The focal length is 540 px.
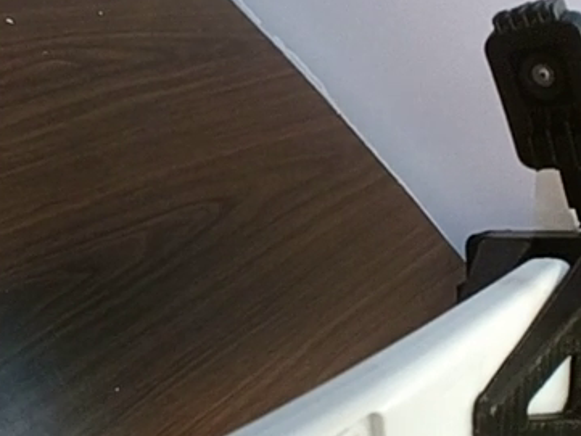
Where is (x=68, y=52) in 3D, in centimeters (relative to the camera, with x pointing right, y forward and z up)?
(-20.7, 46.3, 15.6)

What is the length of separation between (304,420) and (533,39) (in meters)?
0.128

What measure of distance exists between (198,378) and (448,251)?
0.362 meters

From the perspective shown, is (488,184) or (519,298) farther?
(488,184)

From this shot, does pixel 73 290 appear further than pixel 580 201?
Yes

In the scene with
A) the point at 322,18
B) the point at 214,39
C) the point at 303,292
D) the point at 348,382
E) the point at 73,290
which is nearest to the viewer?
the point at 348,382

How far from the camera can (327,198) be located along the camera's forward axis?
1.775 feet

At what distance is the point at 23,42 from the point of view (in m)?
0.439

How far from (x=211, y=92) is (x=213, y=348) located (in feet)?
0.925

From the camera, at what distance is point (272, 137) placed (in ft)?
1.806

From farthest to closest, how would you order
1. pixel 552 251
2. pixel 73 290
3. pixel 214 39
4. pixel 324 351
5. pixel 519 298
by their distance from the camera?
pixel 214 39 > pixel 324 351 > pixel 73 290 > pixel 552 251 > pixel 519 298

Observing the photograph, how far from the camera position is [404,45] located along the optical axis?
2.070ft

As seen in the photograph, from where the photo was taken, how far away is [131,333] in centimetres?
34.0

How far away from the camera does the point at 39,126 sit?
39.6 centimetres

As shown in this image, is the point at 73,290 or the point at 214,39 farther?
the point at 214,39

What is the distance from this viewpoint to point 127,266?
1.213 ft

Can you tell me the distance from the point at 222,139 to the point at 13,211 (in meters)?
0.222

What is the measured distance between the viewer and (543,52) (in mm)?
147

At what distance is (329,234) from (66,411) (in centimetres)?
29.6

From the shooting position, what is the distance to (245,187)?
48.6 centimetres

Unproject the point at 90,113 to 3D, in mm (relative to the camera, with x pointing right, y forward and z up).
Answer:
(-170, 434, 89)

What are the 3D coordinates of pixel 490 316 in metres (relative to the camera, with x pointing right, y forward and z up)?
(0.047, 0.119, -0.023)
